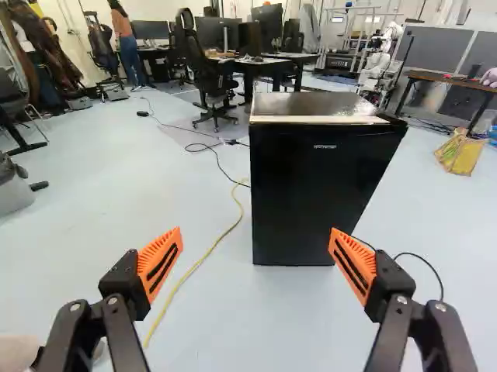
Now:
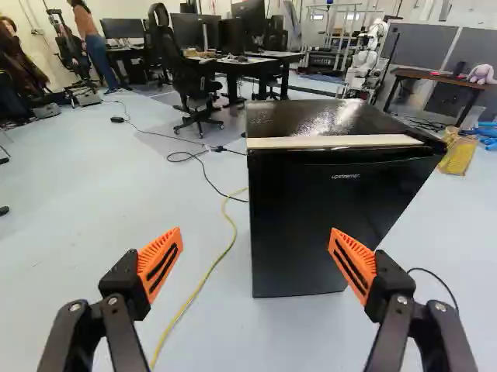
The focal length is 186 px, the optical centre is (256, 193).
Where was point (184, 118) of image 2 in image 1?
[202, 114]
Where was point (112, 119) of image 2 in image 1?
[138, 113]
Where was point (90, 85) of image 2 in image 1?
[119, 82]
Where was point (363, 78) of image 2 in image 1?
[375, 79]
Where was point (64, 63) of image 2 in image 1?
[95, 61]
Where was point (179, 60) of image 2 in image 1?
[201, 60]
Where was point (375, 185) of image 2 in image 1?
[350, 156]
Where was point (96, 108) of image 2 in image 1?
[124, 103]
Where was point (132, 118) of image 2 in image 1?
[155, 113]
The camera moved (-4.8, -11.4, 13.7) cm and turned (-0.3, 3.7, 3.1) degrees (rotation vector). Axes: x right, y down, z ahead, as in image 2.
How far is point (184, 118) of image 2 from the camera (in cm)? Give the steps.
Same point in image 1: (202, 114)
Lens distortion: small
Without the rotation = (202, 114) rotated by (0.3, -3.7, -3.1) degrees = (184, 115)
Disparity in y = 115 − 118 = -3 px, too small to triangulate
Depth ≈ 250.8 cm
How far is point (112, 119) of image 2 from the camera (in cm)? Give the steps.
Same point in image 1: (138, 113)
Lens distortion: small
Without the rotation = (138, 113) rotated by (0.3, -3.7, -3.1) degrees = (116, 115)
Disparity in x = 116 − 112 = 4 px, too small to triangulate
Depth ≈ 274.9 cm
